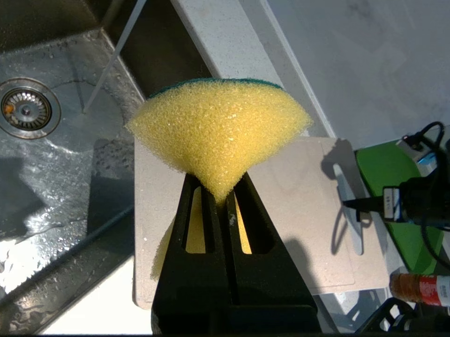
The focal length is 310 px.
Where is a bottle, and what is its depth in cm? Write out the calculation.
Location: (430, 289)
Endpoints: (438, 305), (440, 275)
Size in pixels = √((440 - 438)² + (305 - 275)²) = 30 px
Physical size ≈ 5.7 cm
Depth = focal length × physical size / size in pixels = 310 × 5.7 / 30 = 58.9 cm
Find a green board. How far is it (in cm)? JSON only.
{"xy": [388, 167], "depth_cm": 67.4}
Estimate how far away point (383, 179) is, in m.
0.652
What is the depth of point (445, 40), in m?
0.370
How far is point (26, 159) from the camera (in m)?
0.416
